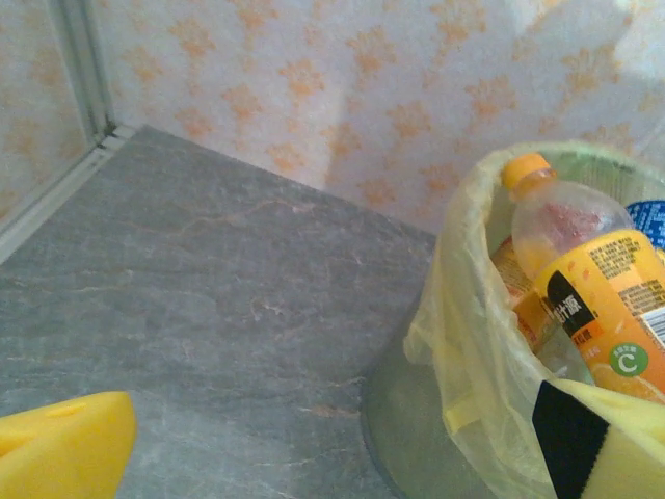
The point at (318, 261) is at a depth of 54.2 centimetres.
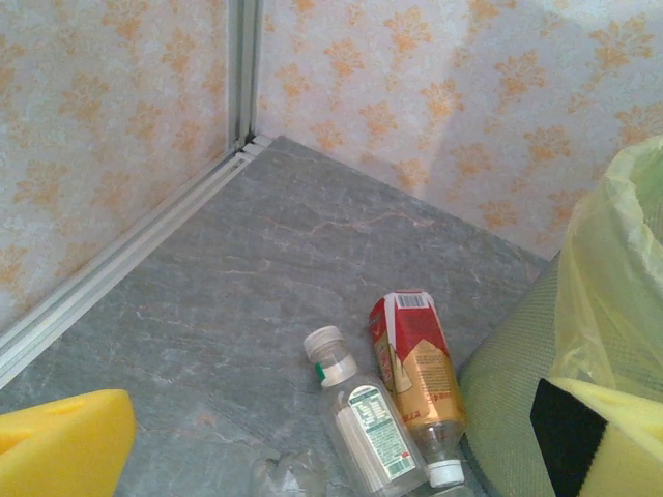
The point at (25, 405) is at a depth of 36.0 centimetres.
